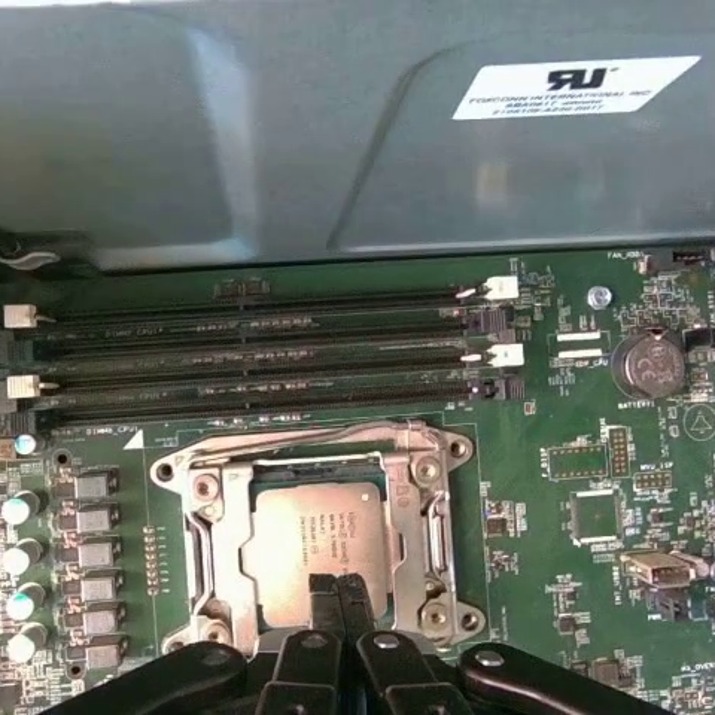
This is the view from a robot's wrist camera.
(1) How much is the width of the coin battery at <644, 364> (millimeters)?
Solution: My estimate is 24mm.
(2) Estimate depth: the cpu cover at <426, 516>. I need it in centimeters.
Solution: 18.5cm, roughly.
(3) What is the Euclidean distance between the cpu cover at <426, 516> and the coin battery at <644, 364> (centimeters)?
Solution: Roughly 8.7cm in a straight line.
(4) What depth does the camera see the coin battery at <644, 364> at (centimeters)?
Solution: Depth: 19.1cm.
